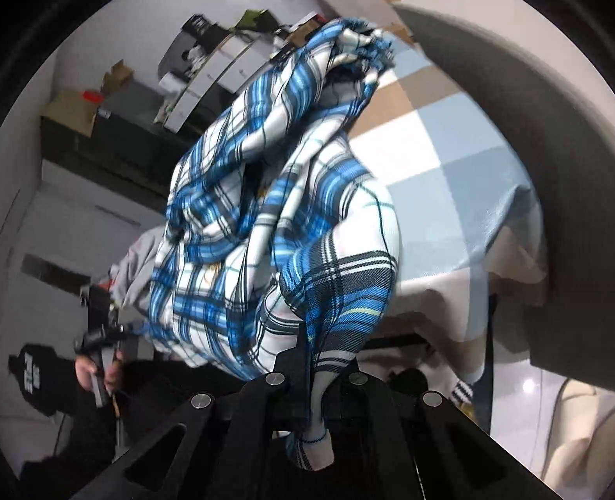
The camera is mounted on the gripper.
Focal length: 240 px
Ranking point (109, 216) and point (229, 223) by distance from the camera, which comes out farther?
=> Point (109, 216)
Which is nearer in depth, point (309, 454) or point (326, 296)?
=> Point (309, 454)
Work out whether point (380, 459) or point (114, 220) is the more distant one.
=> Point (114, 220)
Give me the direct distance from point (229, 223) to point (109, 216). I need it in inches.
=> 123.3 in
